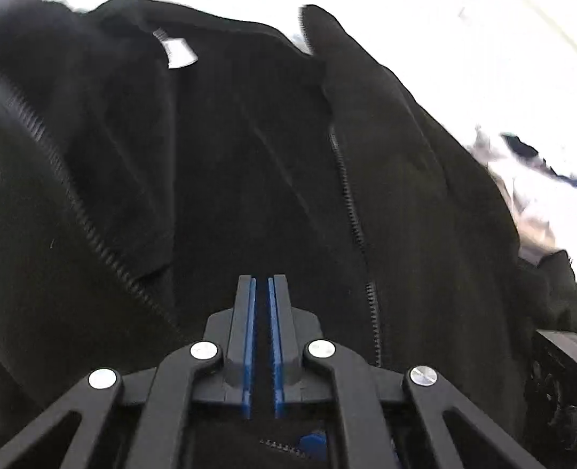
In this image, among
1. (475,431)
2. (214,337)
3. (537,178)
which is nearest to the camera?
(475,431)

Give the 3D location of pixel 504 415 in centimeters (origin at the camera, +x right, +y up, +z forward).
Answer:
(19.7, -16.8, 21.7)

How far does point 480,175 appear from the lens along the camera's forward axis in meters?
0.32

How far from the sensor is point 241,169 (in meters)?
0.23

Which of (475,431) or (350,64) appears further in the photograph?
(350,64)

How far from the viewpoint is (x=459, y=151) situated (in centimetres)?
32.3

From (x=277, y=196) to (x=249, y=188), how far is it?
0.068 ft

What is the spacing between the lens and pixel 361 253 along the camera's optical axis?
0.782 ft

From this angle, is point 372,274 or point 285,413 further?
point 372,274

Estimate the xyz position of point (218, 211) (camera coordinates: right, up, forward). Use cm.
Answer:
(-4.6, 1.5, 21.3)

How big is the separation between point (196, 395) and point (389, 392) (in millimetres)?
46

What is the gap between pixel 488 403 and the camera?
0.712ft

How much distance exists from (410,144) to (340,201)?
8.8 centimetres

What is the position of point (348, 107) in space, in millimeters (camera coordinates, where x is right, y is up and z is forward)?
(56, 113, 276)

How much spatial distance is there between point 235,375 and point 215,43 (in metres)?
0.27

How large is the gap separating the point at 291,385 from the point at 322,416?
0.01 metres

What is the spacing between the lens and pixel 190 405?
0.06 meters

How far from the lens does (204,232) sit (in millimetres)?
205

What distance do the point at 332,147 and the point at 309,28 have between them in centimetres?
13.9

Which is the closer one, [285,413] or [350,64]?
[285,413]

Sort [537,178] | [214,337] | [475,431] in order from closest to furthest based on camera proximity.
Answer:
[475,431]
[214,337]
[537,178]

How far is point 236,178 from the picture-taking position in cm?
22.6

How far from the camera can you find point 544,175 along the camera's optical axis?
1.016ft
